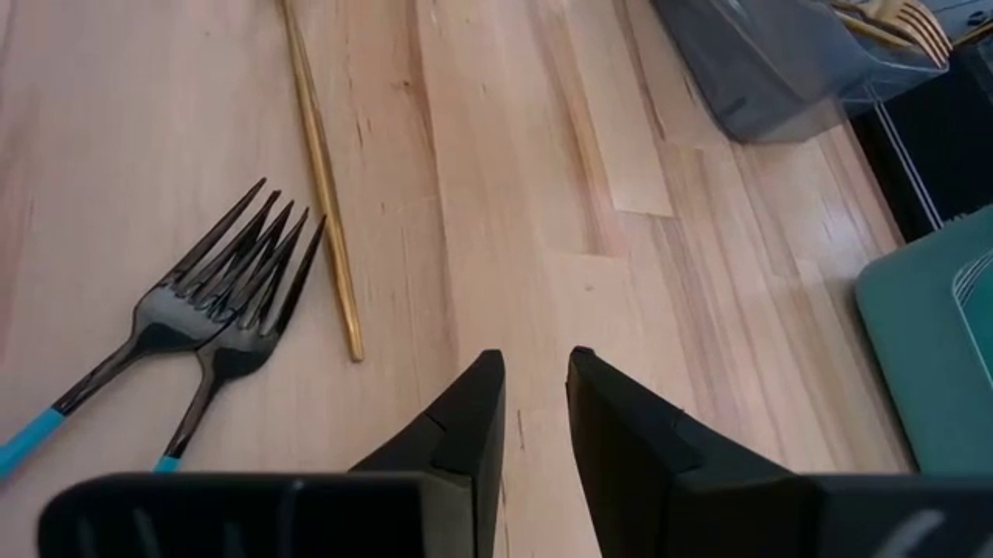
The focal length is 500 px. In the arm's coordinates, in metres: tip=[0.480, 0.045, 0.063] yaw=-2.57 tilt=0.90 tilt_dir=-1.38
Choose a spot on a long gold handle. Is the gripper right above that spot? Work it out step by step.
Long gold handle: at (298, 51)
Going straight down, the gripper lands at: (433, 424)
Gap right in the image ~ -0.067 m
Gap up in the image ~ 0.137 m
Image right, in the arm's axes = (cos(yaw), sin(yaw)) = (cos(-2.57), sin(-2.57)) = (-0.841, -0.541)
Image up, in the arm's axes = (-sin(yaw), cos(yaw)) = (0.541, -0.841)
Move = gap right * image right + gap up * image up = -0.067 * (-0.841, -0.541) + 0.137 * (0.541, -0.841) = (0.130, -0.079) m
New position = tip + move = (0.480, 0.045) + (0.130, -0.079) = (0.610, -0.034) m
Distance to move = sqrt(0.130**2 + (-0.079)**2) = 0.152 m
Lined up (within 0.02 m)? 0.152 >= 0.02, so no
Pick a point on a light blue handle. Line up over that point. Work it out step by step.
Light blue handle: at (39, 428)
Going straight down, the gripper lands at: (433, 424)
Gap right in the image ~ -0.100 m
Gap up in the image ~ -0.012 m
Image right, in the arm's axes = (cos(yaw), sin(yaw)) = (cos(-2.57), sin(-2.57)) = (-0.841, -0.541)
Image up, in the arm's axes = (-sin(yaw), cos(yaw)) = (0.541, -0.841)
Move = gap right * image right + gap up * image up = -0.100 * (-0.841, -0.541) + (-0.012) * (0.541, -0.841) = (0.078, 0.064) m
New position = tip + move = (0.480, 0.045) + (0.078, 0.064) = (0.558, 0.109) m
Distance to move = sqrt(0.078**2 + 0.064**2) = 0.101 m
Lined up before moving (within 0.02 m)? 0.101 >= 0.02, so no
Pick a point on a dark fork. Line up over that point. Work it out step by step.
Dark fork: at (236, 354)
Going straight down, the gripper lands at: (433, 424)
Gap right in the image ~ -0.063 m
Gap up in the image ~ 0.013 m
Image right, in the arm's axes = (cos(yaw), sin(yaw)) = (cos(-2.57), sin(-2.57)) = (-0.841, -0.541)
Image up, in the arm's axes = (-sin(yaw), cos(yaw)) = (0.541, -0.841)
Move = gap right * image right + gap up * image up = -0.063 * (-0.841, -0.541) + 0.013 * (0.541, -0.841) = (0.060, 0.023) m
New position = tip + move = (0.480, 0.045) + (0.060, 0.023) = (0.540, 0.068) m
Distance to move = sqrt(0.060**2 + 0.023**2) = 0.064 m
Lined up before moving (within 0.02 m)? 0.064 >= 0.02, so no
